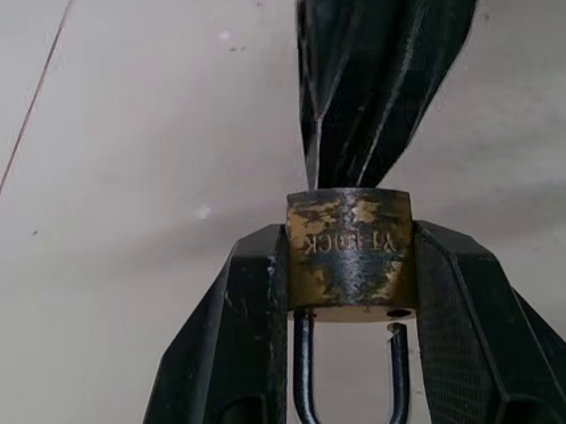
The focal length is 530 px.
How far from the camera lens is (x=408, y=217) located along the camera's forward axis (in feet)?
0.31

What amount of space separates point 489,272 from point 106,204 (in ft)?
0.48

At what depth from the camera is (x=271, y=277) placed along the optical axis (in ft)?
0.25

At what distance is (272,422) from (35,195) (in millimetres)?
171

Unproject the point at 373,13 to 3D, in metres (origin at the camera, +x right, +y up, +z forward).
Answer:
(0.016, 0.035, 0.091)

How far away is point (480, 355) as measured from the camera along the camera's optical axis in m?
0.06

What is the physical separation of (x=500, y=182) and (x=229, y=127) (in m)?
0.09

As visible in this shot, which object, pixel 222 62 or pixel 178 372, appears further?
pixel 222 62

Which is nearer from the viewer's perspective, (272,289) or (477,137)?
(272,289)

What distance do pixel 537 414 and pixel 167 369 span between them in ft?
0.14

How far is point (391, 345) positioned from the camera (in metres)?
0.10

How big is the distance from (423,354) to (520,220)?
0.06m

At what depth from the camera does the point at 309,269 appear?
92 millimetres

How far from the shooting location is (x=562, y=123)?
0.14 meters

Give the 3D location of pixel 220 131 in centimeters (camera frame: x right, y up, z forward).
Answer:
(-2.2, 2.9, 18.8)

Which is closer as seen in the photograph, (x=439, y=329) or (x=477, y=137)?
(x=439, y=329)

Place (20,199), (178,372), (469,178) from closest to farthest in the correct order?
(178,372) → (469,178) → (20,199)

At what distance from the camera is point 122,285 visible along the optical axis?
0.17 meters

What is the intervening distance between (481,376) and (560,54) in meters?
0.13

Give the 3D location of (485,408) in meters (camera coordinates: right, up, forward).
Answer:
(0.024, -0.023, 0.060)

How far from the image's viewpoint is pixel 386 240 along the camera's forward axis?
0.299 feet

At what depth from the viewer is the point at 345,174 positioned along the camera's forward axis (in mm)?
100

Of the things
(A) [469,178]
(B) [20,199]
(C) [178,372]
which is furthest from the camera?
(B) [20,199]
